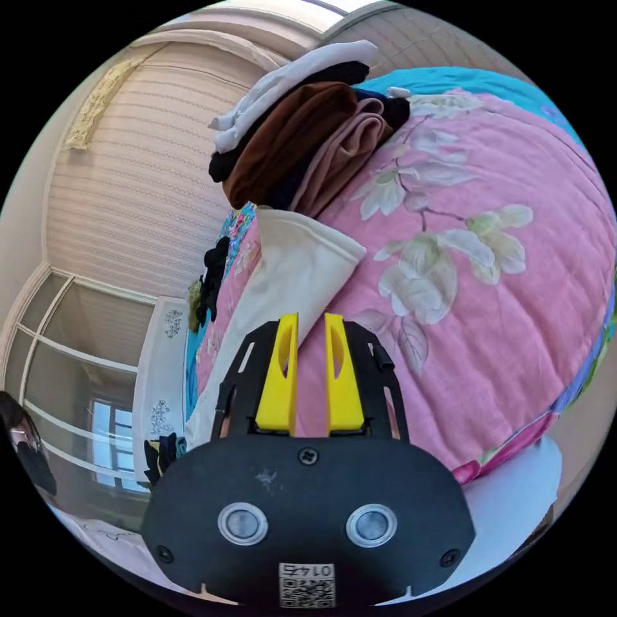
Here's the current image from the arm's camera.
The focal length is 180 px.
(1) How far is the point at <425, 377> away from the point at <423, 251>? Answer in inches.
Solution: about 4.4 in
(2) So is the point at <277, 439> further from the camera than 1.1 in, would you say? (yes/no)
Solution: yes
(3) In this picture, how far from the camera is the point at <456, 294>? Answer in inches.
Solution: about 4.5 in
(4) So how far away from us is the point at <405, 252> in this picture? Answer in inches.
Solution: about 6.2 in
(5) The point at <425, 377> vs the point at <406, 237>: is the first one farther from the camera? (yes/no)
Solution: no
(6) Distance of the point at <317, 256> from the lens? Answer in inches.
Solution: about 8.9 in
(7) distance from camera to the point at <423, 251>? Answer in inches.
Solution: about 5.7 in
